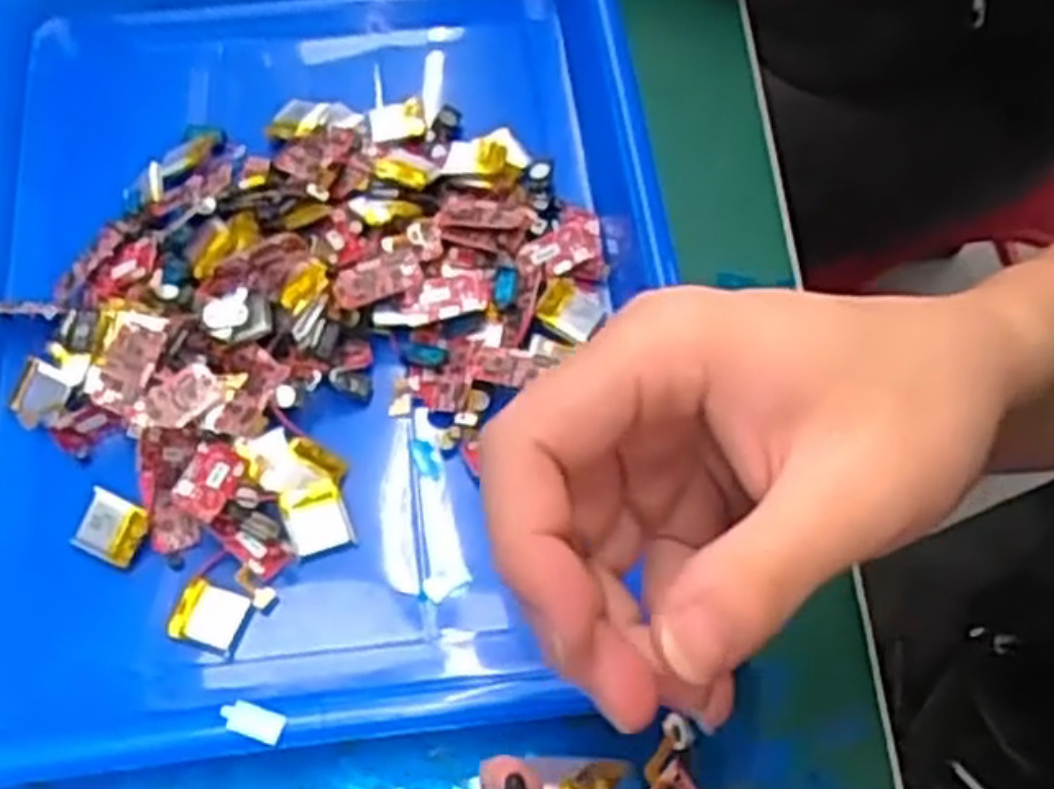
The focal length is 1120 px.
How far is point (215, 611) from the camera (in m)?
0.339
